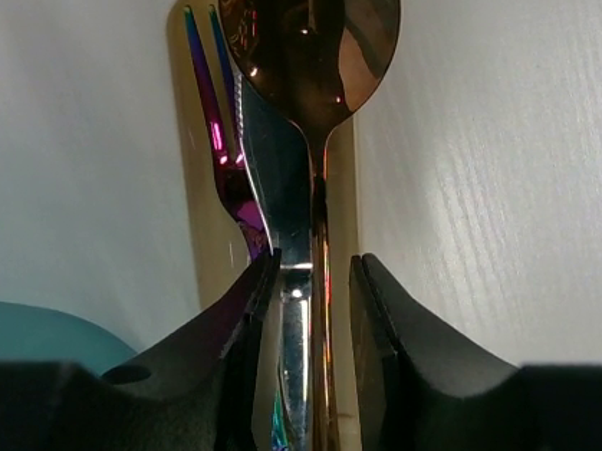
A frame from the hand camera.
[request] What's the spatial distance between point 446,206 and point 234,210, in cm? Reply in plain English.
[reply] 6.4cm
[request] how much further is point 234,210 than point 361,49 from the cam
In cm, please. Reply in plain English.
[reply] 5.5cm farther.
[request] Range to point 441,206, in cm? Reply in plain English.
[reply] Somewhere near 17.0cm.
